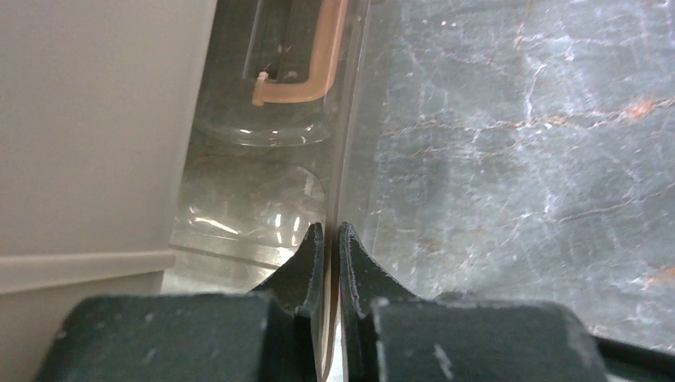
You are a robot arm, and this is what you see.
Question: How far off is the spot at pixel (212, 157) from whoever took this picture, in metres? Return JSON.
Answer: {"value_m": 0.270}

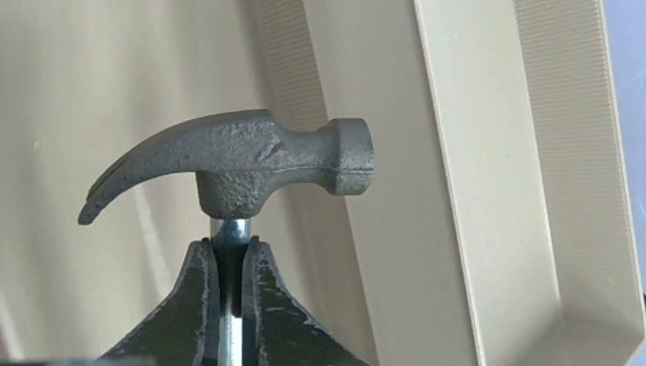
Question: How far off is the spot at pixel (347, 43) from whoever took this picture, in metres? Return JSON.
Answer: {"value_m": 0.202}

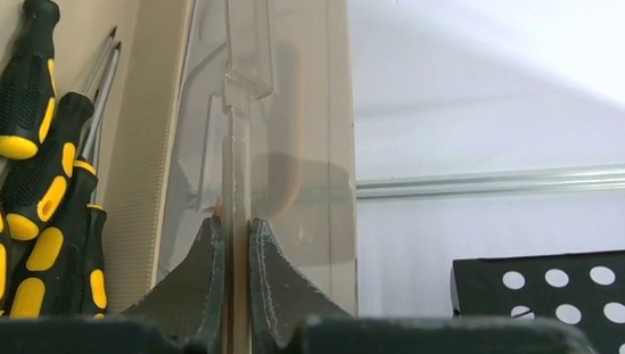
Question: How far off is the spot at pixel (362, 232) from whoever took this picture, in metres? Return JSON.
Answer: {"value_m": 0.858}

